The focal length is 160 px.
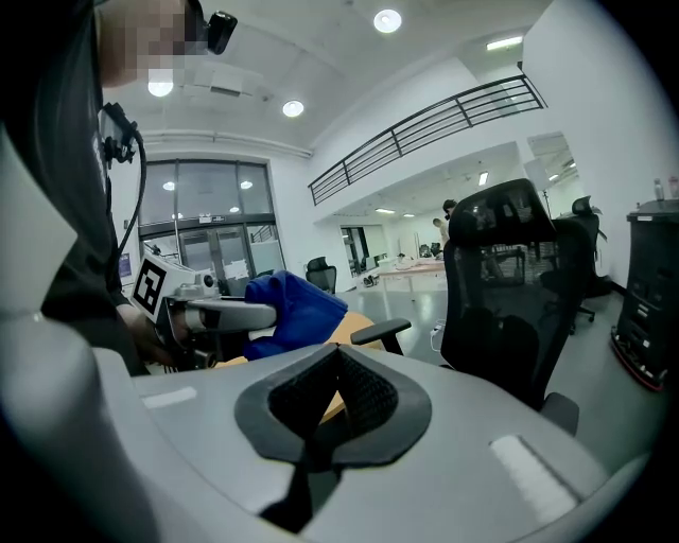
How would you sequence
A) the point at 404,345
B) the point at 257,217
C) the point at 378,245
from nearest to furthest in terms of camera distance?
the point at 404,345
the point at 257,217
the point at 378,245

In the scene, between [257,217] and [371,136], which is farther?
[257,217]

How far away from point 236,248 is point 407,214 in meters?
6.39

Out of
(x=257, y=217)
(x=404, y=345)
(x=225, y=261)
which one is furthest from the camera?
(x=257, y=217)

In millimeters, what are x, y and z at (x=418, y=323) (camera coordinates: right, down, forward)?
(1073, 786, 1990)

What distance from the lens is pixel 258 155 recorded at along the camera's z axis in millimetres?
3817

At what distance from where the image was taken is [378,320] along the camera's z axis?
2.42m

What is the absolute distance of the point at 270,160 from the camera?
409.9cm

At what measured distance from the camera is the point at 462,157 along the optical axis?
2.12 m

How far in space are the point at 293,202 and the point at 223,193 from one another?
2.01 meters

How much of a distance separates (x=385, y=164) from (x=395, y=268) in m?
2.51

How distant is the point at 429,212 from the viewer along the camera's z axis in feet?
19.80

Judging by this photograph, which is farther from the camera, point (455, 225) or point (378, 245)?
point (378, 245)

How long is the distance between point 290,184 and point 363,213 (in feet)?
8.72

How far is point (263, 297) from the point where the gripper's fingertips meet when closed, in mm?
103

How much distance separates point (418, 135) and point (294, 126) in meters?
3.34

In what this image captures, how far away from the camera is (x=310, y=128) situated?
150.15 inches

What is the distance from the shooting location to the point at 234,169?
12.075 feet

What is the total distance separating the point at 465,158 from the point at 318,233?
4.38 m

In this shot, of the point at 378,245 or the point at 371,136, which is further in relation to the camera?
the point at 378,245

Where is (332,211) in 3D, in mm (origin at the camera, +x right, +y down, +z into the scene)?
(-212, -1618, 4575)

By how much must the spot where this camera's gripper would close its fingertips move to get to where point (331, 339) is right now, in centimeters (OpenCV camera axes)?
(-3.2, 29.8, 61.8)

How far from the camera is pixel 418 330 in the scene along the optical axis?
1.84 meters

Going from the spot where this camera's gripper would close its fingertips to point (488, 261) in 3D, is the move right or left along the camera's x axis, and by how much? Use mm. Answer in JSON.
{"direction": "right", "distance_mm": 488}

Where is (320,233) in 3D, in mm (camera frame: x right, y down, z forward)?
(-631, -1093, 5277)

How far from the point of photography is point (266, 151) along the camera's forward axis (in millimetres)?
3996

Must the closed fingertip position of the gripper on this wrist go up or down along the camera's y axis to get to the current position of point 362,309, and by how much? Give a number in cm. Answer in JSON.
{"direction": "down", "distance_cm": 81.0}
